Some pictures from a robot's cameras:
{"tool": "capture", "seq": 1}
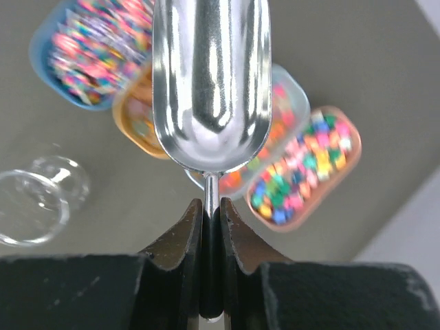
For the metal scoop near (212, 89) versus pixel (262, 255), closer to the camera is pixel (262, 255).
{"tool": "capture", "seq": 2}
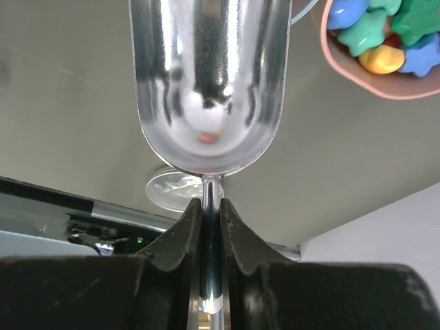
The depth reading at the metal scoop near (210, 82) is 9.8 cm.
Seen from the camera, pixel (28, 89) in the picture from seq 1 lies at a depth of 34.0 cm.
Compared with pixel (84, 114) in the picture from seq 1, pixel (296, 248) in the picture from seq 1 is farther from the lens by 10.6 cm.
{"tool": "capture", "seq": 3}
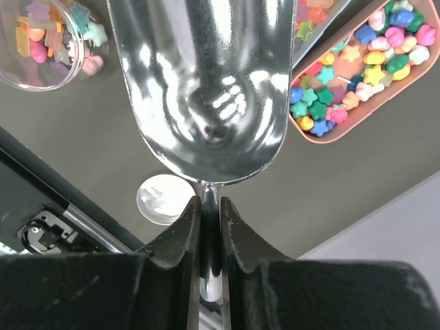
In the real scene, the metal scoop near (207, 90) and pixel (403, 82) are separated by 32.8 cm, point to point.
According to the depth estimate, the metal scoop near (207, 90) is 10.2 cm from the camera.
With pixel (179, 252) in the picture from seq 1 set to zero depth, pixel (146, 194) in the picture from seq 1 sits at 31.8 cm.
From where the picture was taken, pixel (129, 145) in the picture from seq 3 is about 36.8 cm away.
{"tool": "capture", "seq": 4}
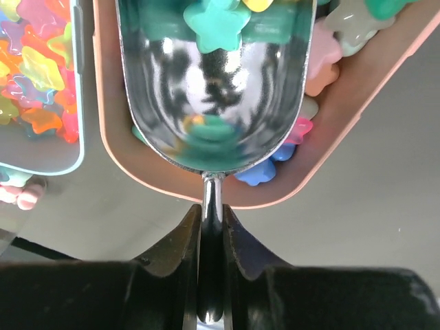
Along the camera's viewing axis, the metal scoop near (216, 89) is 11.1 cm out.
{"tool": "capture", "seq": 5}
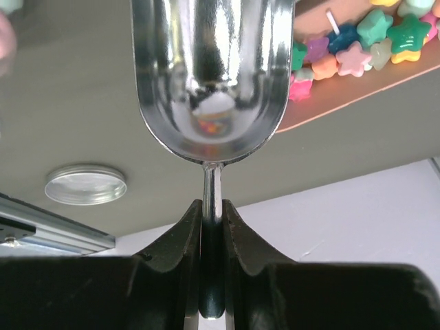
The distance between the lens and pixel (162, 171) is 33.5 cm.
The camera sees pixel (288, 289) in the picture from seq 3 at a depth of 3.4 cm.
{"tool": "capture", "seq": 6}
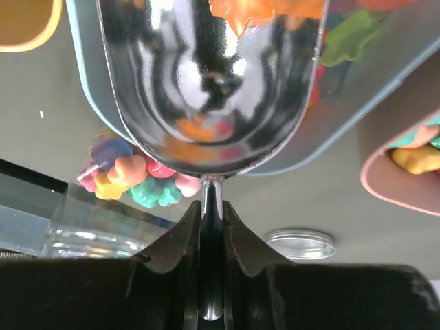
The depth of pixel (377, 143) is 11.1 cm.
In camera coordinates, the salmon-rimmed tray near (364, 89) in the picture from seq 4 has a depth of 11.0 cm.
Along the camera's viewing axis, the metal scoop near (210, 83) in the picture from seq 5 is 9.8 cm out.
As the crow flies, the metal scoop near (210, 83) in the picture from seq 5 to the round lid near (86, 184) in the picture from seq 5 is 27.3 cm.
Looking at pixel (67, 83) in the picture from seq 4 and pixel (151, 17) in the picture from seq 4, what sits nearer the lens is pixel (151, 17) in the picture from seq 4.
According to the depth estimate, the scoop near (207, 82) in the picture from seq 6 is 10.4 cm from the camera.
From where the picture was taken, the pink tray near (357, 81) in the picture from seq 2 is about 14.7 cm away.
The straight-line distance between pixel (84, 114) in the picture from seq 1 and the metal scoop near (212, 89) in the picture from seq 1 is 29.6 cm.
